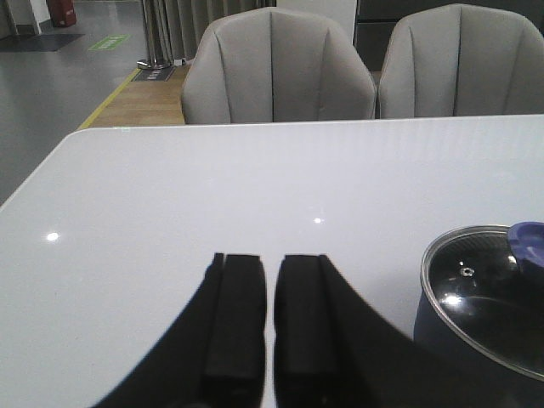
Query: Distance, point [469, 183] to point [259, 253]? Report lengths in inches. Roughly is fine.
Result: Roughly 14 inches in a straight line.
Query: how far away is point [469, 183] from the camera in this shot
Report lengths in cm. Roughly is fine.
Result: About 65 centimeters.
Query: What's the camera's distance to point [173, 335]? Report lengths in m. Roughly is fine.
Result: 0.08 meters, roughly.
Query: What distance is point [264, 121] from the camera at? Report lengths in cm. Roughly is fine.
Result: I'd say 115 centimeters.
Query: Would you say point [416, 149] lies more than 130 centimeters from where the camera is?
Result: no
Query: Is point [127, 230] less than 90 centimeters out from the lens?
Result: yes
